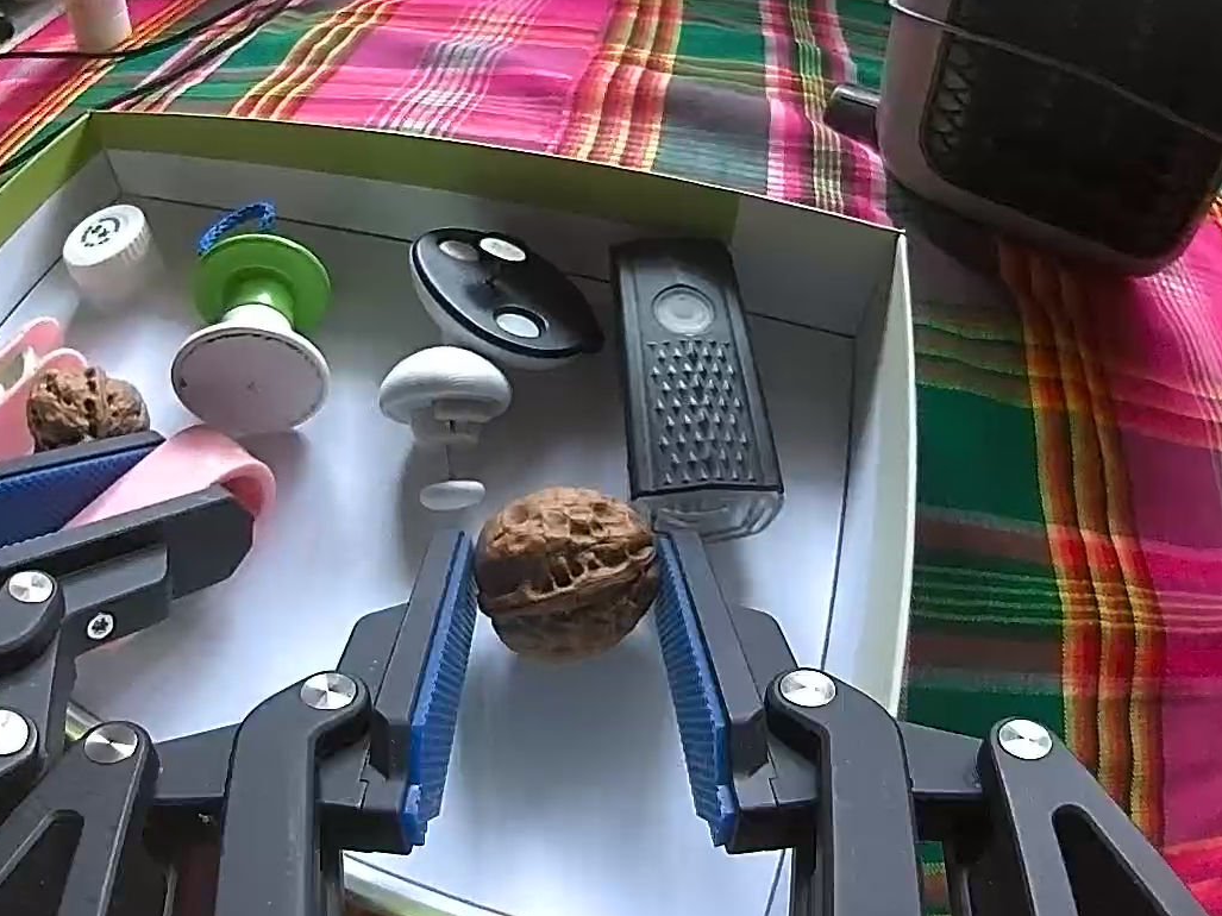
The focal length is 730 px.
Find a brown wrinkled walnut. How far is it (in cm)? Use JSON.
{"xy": [563, 569], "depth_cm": 10.7}
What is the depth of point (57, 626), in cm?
7.9
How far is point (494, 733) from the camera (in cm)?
11.4
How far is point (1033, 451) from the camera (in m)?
0.15
